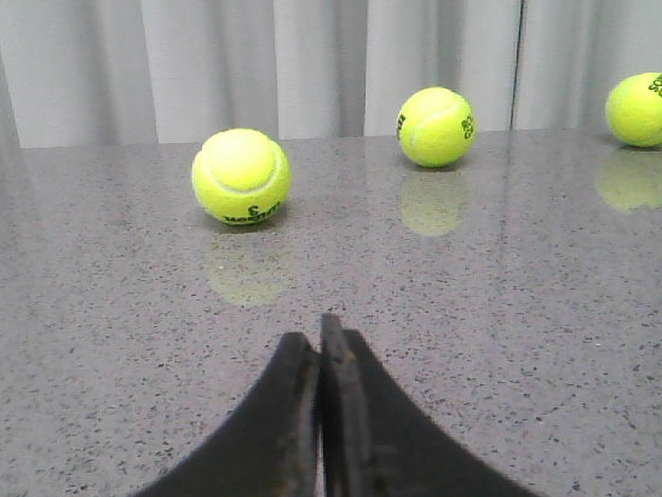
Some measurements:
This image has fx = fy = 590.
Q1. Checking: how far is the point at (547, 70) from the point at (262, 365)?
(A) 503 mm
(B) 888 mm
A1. (A) 503 mm

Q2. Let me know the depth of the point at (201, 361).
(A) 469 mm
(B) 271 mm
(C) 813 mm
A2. (B) 271 mm

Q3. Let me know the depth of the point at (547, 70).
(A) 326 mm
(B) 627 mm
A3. (B) 627 mm

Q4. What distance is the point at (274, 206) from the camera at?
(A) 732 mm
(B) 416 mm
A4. (B) 416 mm

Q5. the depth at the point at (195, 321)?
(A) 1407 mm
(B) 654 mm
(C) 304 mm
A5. (C) 304 mm

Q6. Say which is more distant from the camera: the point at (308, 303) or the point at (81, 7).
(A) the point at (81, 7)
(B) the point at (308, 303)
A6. (A) the point at (81, 7)

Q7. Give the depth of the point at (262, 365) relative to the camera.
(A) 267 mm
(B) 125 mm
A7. (A) 267 mm

